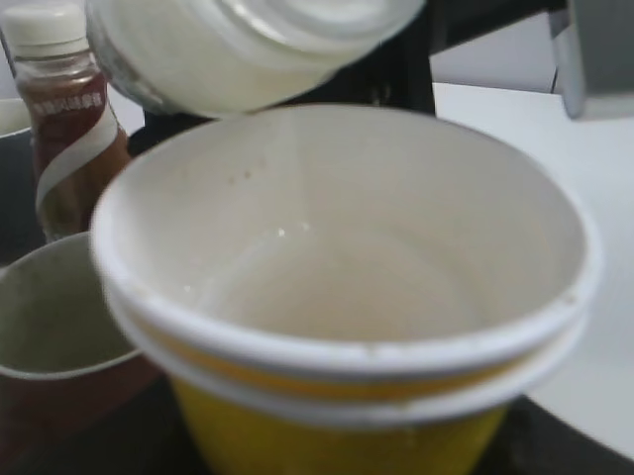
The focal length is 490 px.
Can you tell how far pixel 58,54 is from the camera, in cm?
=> around 20.8 cm
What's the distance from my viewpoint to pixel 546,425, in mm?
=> around 73 mm
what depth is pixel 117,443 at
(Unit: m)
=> around 0.068 m
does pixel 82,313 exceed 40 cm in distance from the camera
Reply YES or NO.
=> NO
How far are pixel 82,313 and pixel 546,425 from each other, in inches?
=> around 7.2 in
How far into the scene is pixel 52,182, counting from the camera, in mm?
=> around 228 mm
